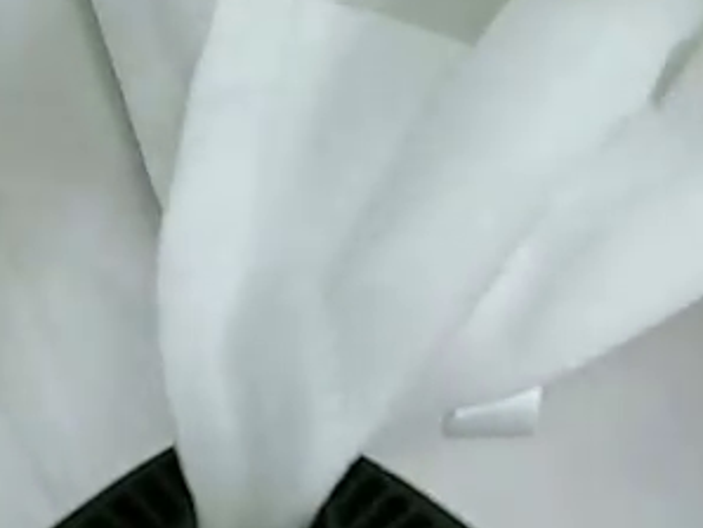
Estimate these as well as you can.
What's the range from the camera to the spot at pixel (140, 239)? Answer: 20.5 centimetres
Give the depth of the spot at pixel (520, 418) relative to the camera. Answer: 20.7 centimetres
How far from the camera would you say the spot at pixel (10, 43) is? Answer: 19.8 centimetres
So is the spot at pixel (100, 347) further from the camera than 33 centimetres, would you say? Reply YES or NO. Answer: NO
Between the spot at pixel (312, 420) and the spot at pixel (104, 142), what's closest to the camera? Answer: The spot at pixel (312, 420)
how far the spot at pixel (140, 239) from the spot at pixel (100, 347) Answer: 2.4 centimetres
